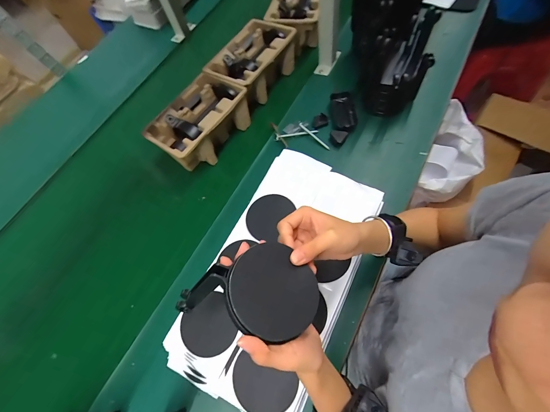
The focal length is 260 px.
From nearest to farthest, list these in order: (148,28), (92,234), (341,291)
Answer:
(341,291), (92,234), (148,28)

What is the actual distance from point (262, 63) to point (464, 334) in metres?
0.620

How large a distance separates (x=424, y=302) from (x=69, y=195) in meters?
0.738

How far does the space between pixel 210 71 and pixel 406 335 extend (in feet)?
2.137

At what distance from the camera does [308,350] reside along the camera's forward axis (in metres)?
0.259

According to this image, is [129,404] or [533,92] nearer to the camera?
[129,404]

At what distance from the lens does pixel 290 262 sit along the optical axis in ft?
0.941

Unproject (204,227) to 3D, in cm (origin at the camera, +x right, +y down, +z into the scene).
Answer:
(-19.1, 5.9, 70.4)

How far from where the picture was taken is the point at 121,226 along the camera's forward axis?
2.147 ft

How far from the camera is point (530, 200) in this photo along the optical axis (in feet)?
0.804

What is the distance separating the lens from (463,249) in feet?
0.952

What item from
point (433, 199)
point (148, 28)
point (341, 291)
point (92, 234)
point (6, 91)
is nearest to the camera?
point (341, 291)

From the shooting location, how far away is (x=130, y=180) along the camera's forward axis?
0.651 m

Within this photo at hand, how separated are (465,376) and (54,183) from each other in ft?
2.642

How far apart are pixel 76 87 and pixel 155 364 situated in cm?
105.0

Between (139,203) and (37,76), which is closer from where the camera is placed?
(139,203)

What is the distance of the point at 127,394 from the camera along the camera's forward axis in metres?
0.453

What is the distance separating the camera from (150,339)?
49.6cm

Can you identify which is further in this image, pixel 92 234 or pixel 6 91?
pixel 6 91

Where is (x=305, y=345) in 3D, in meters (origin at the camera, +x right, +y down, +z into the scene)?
(0.030, 0.140, 0.260)

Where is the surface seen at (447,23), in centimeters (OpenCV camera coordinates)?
(48.8, -51.8, 73.5)

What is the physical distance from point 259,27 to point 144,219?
58.3 centimetres

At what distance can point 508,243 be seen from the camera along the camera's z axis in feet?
0.805
